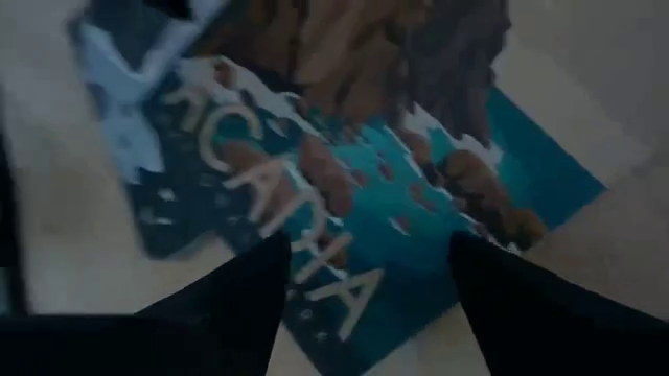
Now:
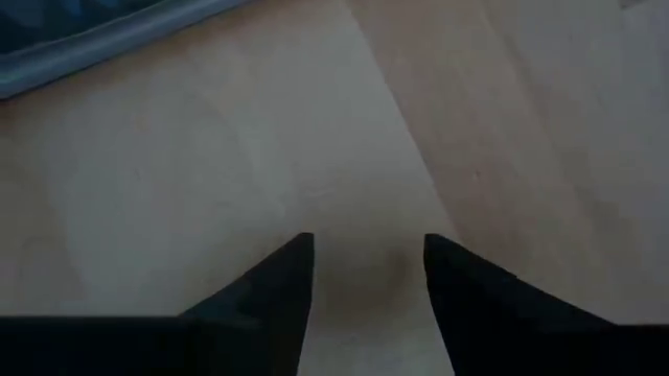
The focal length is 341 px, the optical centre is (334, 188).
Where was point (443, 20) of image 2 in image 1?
[590, 202]
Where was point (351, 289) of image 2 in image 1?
out of view
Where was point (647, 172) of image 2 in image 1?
out of view
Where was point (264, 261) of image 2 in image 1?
on the gripper
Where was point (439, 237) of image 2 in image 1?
on the gripper
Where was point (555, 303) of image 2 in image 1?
on the gripper
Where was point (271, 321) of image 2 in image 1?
on the gripper
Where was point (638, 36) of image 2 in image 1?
out of view
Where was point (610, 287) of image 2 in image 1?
out of view
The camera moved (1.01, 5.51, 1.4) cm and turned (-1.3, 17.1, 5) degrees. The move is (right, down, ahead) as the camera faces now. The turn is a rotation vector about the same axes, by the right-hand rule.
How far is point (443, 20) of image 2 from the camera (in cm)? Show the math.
Same point in image 1: (590, 202)
Lens distortion: small
Without the rotation = (590, 202) rotated by (1.3, -17.1, -5) degrees = (457, 178)
Disparity in y = 178 - 20 = 158 px
Pixels from centre = 178 - 188 = -10 px
Depth = (focal length * move down - pixels from centre * move ahead) / disparity = (341 * 5.51 - (-10) * 1.4) / 158 = (1878.91 - (-14)) / 158 = 1892.91 / 158 = 12.0 cm
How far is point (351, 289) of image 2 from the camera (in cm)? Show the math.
Same point in image 1: out of view, so can't triangulate
Estimated depth: about 11.6 cm
